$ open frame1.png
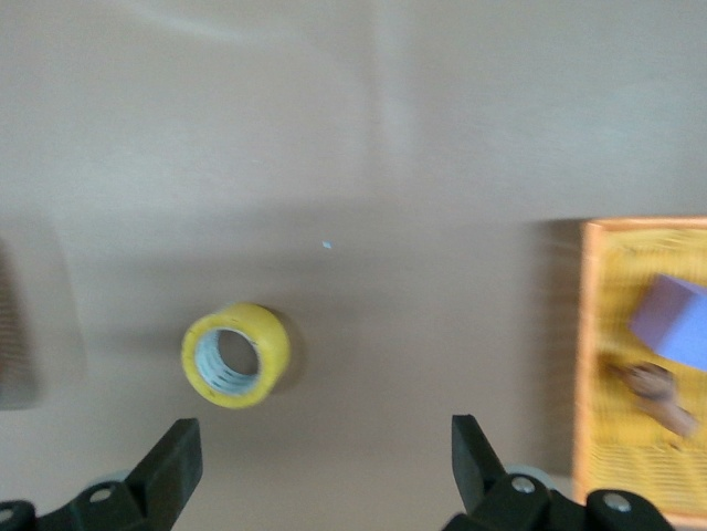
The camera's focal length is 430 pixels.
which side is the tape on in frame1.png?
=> Left
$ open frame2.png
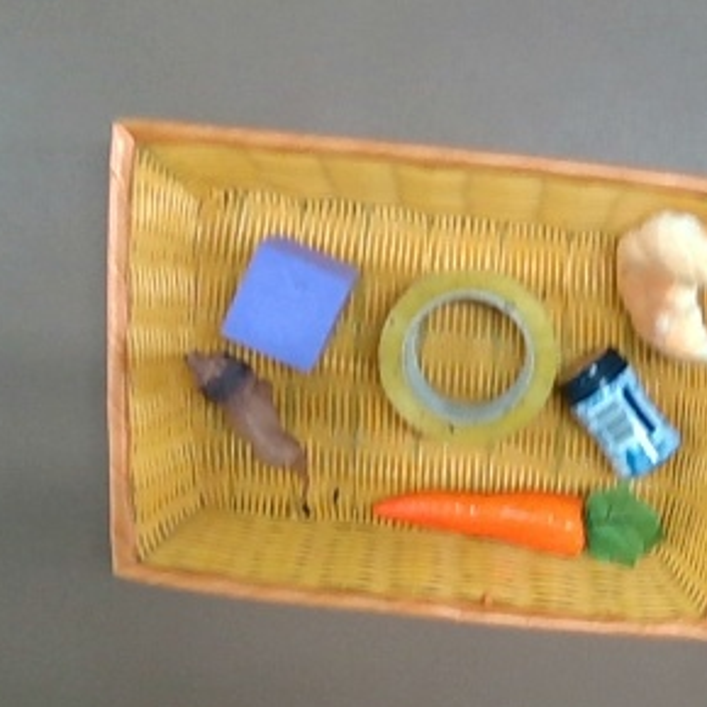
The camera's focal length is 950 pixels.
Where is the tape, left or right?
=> Right
